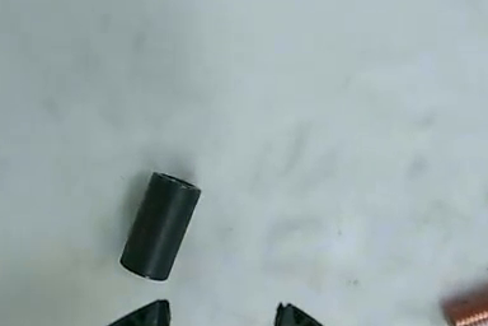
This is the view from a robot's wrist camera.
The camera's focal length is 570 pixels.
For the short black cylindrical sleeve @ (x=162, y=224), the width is 1.8 cm.
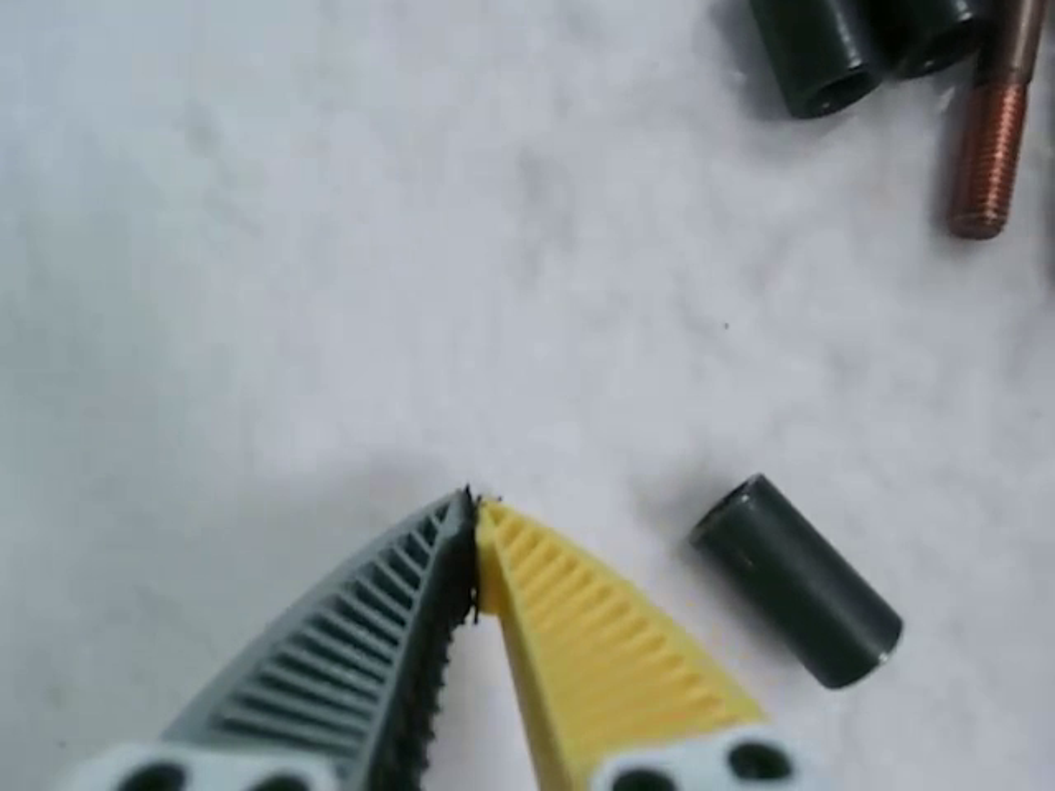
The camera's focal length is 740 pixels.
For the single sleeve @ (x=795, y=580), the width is 1.6 cm.
